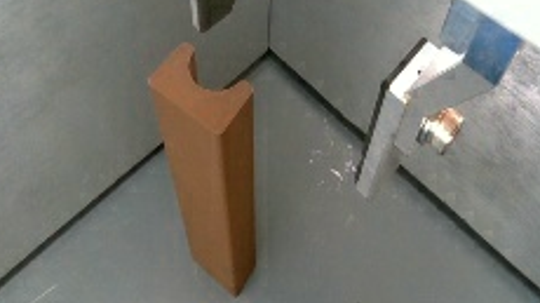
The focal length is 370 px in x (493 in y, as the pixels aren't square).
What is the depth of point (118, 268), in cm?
29.9
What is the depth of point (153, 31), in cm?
34.6
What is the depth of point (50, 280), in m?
0.294
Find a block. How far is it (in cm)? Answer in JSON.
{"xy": [207, 135], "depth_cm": 17.4}
